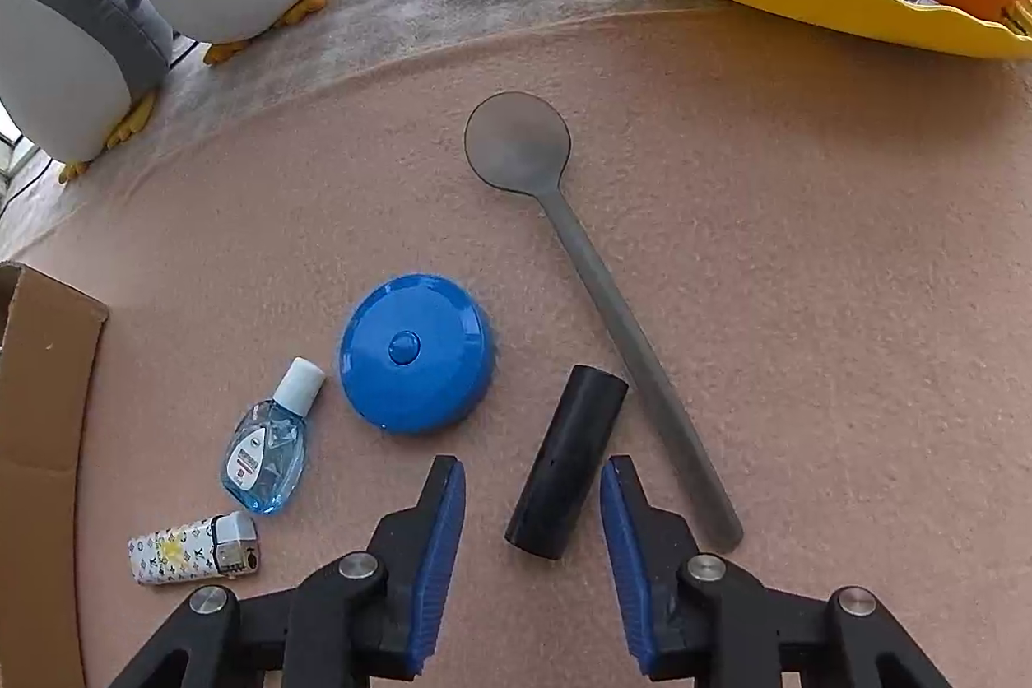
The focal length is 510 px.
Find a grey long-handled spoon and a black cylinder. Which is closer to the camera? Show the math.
Grey long-handled spoon: at (595, 279), depth ≈ 15.2 cm
Black cylinder: at (568, 464), depth ≈ 12.9 cm
Depths: 12.9 < 15.2
Answer: black cylinder
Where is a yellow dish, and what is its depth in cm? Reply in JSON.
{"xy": [842, 7], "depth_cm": 11.7}
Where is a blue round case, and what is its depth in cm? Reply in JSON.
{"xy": [414, 355], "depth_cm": 14.9}
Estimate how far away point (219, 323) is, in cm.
19.2
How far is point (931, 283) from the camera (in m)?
0.129
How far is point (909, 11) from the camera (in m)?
0.103
